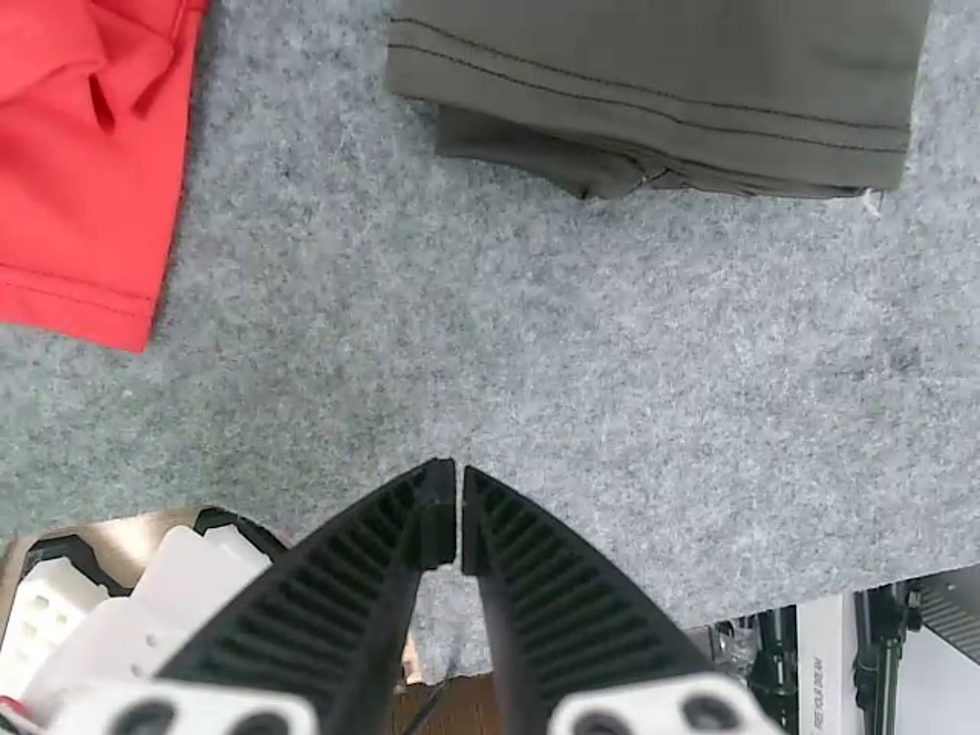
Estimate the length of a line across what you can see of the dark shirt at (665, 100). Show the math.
Physical size ≈ 14.2 cm
Opposite edges: (421, 100), (911, 100)
Size in the image = 911 − 421 = 490 px
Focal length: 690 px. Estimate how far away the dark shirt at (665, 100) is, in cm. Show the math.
Distance from the camera = focal length × physical size ÷ size in the image = 690 × 14.2 ÷ 490 = 20.0 cm
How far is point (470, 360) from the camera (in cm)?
24.2
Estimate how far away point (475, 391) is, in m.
0.24
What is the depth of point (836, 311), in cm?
26.2
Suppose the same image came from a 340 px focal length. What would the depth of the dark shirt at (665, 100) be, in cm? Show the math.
Distance from the camera = focal length × physical size ÷ size in the image = 340 × 14.2 ÷ 490 = 9.9 cm
